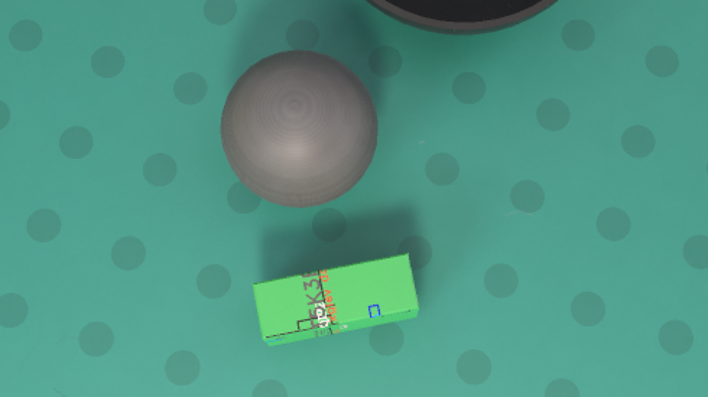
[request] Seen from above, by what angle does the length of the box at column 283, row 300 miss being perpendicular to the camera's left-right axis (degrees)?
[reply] 83
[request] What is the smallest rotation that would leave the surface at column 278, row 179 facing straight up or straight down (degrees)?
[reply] 57
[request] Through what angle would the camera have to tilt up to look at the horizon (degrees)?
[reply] 78
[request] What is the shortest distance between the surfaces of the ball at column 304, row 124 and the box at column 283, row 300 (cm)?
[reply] 2.8
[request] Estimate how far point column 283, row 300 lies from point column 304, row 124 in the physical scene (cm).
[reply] 7.4
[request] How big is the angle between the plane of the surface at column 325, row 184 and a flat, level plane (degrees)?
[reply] 65
